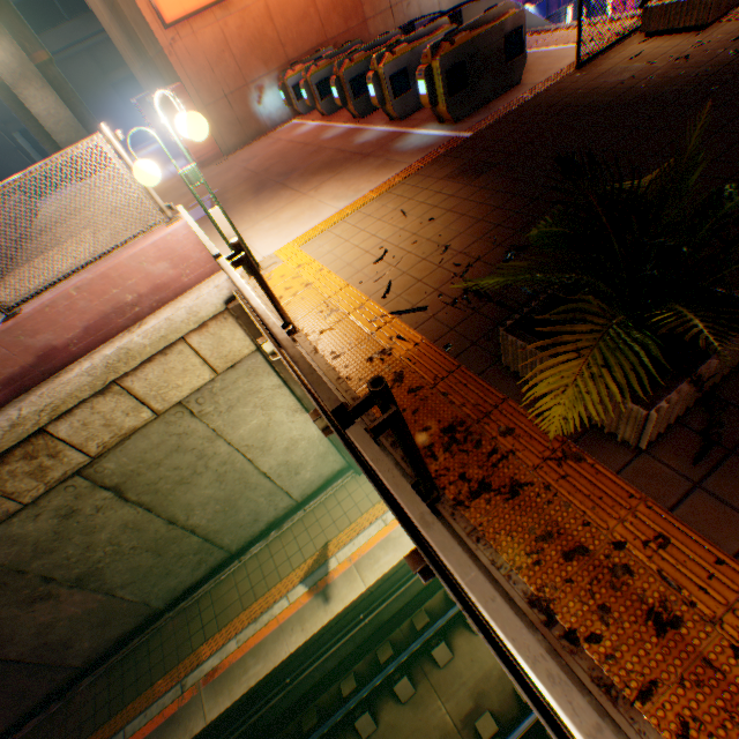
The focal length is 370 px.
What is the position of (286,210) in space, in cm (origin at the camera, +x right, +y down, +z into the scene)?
(-154, -296, 690)

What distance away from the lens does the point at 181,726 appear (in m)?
7.52

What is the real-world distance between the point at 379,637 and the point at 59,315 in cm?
902

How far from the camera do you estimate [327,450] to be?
9211 mm

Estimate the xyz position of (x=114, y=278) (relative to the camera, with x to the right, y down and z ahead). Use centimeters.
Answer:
(-361, -128, 523)

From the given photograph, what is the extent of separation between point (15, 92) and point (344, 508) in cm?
2466

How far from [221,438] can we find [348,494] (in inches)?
151

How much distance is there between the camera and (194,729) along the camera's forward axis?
7422mm

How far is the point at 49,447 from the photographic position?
573cm

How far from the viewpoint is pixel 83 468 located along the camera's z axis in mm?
6230

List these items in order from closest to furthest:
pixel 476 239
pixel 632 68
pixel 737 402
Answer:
pixel 737 402
pixel 476 239
pixel 632 68

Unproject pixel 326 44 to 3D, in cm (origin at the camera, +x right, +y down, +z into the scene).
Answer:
(-138, -1036, 1177)

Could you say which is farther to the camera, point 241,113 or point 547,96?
point 241,113

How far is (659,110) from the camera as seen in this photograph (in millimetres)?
4762

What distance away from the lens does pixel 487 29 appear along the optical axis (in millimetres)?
6312

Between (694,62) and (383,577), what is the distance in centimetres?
1049

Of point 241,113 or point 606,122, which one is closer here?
point 606,122

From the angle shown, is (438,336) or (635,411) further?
(438,336)

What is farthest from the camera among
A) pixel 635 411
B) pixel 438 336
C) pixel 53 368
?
pixel 53 368

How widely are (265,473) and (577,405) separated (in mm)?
7884

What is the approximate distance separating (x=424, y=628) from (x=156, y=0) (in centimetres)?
1643

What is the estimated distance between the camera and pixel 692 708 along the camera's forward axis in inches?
59.9

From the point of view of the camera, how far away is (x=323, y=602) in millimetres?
8164
